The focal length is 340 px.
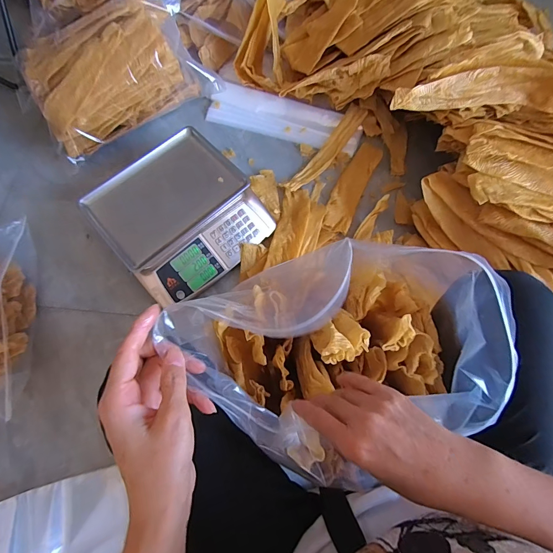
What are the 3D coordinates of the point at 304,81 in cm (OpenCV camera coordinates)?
(7.0, -49.3, 85.2)

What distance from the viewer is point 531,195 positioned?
0.659m

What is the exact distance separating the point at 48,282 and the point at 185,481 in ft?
2.436

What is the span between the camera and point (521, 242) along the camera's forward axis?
0.659 meters

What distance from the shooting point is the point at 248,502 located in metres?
0.360

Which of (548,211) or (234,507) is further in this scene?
(548,211)

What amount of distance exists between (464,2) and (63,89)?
1075 mm

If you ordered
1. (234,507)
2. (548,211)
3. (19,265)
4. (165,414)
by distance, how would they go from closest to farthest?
(165,414) → (234,507) → (548,211) → (19,265)

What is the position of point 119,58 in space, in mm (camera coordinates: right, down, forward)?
(-356, -494, 759)

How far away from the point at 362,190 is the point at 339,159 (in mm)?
119

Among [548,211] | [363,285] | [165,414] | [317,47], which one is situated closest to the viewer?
[165,414]

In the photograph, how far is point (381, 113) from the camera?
910mm

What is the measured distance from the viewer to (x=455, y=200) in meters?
0.725

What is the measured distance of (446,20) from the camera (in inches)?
30.14

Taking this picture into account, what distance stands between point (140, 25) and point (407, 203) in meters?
0.739

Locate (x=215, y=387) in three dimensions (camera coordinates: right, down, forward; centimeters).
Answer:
(-5.2, 9.2, 28.7)

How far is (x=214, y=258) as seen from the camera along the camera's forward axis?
77.9 cm

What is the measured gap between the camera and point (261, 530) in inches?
13.80

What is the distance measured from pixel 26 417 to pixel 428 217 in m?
0.957

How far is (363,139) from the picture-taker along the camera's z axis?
3.023 feet

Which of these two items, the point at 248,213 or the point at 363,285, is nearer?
the point at 363,285

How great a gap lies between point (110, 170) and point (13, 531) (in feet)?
2.642

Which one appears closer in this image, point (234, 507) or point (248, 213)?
point (234, 507)
